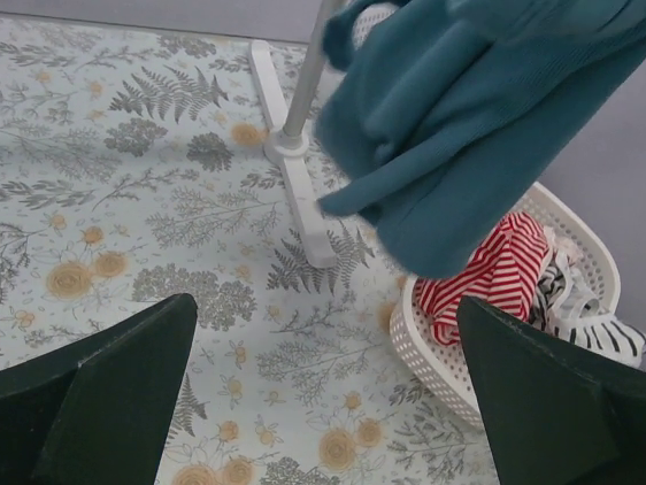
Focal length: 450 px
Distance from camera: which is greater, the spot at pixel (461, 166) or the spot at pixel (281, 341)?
the spot at pixel (281, 341)
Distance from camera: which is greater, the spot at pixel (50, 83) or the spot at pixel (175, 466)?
the spot at pixel (50, 83)
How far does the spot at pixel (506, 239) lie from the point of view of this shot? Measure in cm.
52.7 centimetres
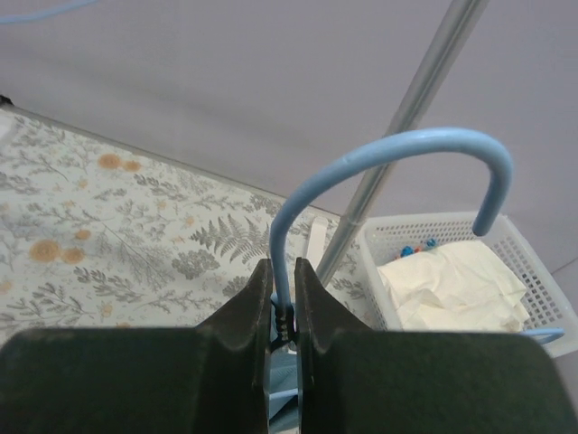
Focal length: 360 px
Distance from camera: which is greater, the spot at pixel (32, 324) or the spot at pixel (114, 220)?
the spot at pixel (114, 220)
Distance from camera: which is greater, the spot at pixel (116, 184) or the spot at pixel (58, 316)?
the spot at pixel (116, 184)
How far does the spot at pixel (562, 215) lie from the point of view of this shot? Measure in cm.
64.1 centimetres
